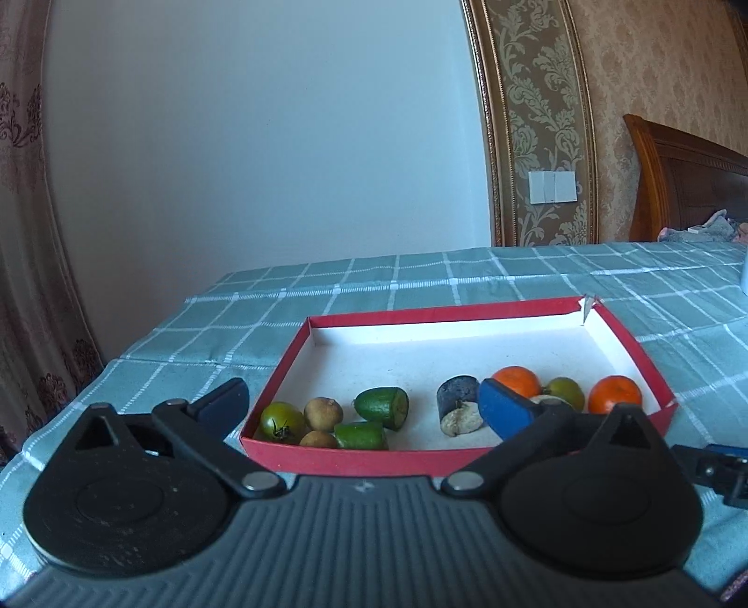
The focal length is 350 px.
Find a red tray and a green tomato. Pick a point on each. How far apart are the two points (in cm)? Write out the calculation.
Red tray: at (448, 312), depth ≈ 36.3 cm
Green tomato: at (281, 422), depth ≈ 23.3 cm
Gap in the image plane ≈ 16.6 cm
Depth gap = 36.3 − 23.3 = 13.0 cm
Total distance = √(gap in the image plane² + depth gap²) = √(16.6² + 13.0²) = 21.1 cm
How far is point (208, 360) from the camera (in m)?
0.386
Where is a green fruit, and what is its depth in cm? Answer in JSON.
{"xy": [566, 392], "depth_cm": 21.4}
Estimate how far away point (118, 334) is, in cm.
88.9
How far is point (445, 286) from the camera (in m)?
0.518
